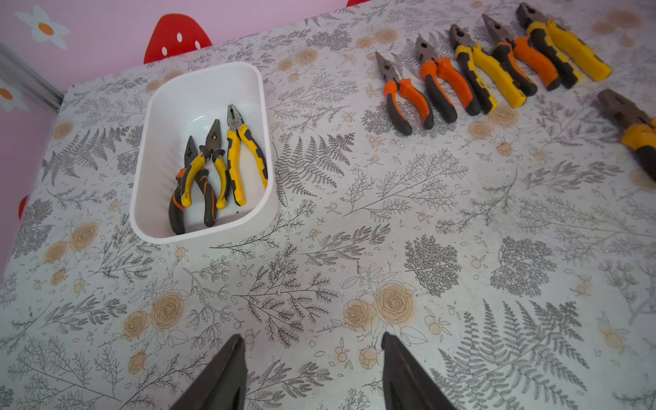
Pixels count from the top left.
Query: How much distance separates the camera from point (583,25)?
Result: I'd say 34.2 cm.
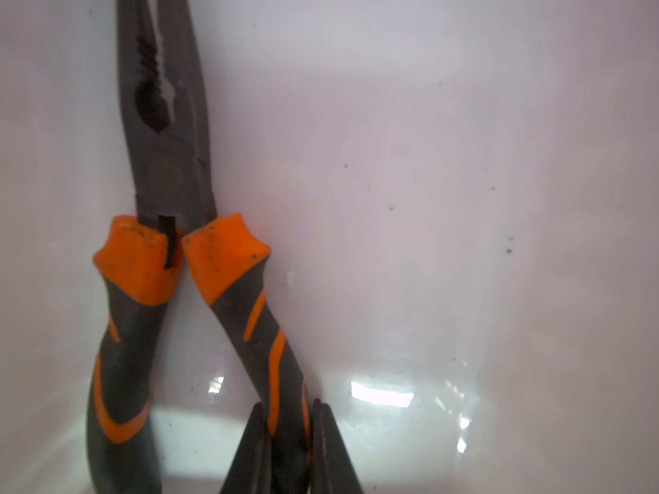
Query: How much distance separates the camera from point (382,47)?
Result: I'd say 7.2 cm.
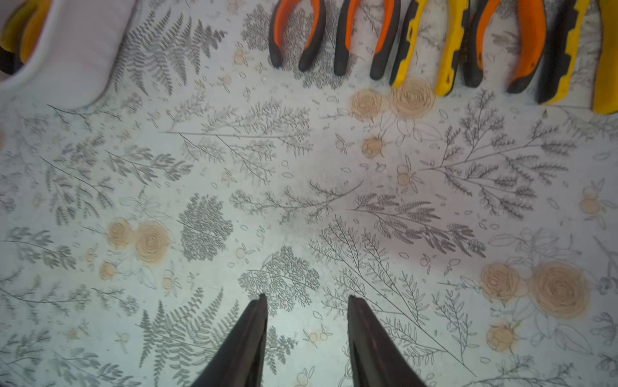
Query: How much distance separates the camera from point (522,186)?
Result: I'd say 17.8 cm.
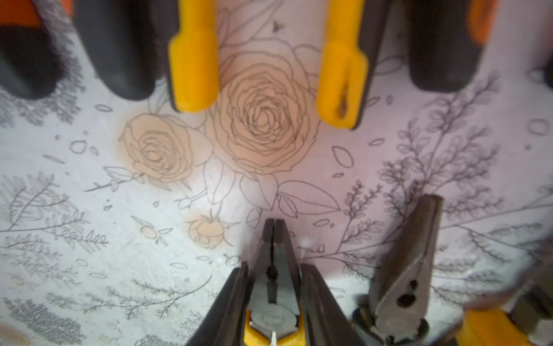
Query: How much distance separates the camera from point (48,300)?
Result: I'd say 13.2 cm.
